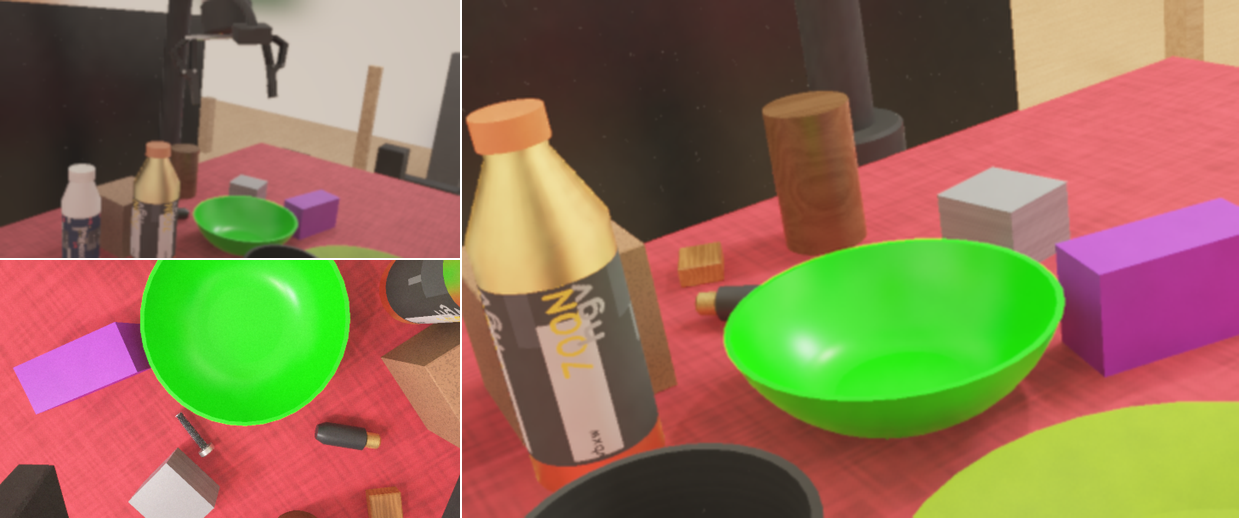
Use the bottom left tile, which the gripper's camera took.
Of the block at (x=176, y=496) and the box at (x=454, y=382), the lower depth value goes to the box.
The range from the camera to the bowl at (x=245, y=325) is 28.6 centimetres.
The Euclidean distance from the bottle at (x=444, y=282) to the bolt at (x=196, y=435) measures 21.3 centimetres.
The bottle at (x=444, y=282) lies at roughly 18.0 centimetres from the camera.
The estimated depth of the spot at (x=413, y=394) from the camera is 26.5 centimetres.
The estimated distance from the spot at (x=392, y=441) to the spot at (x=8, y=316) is 36.6 centimetres.
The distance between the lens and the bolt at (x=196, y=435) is 30.0 centimetres.
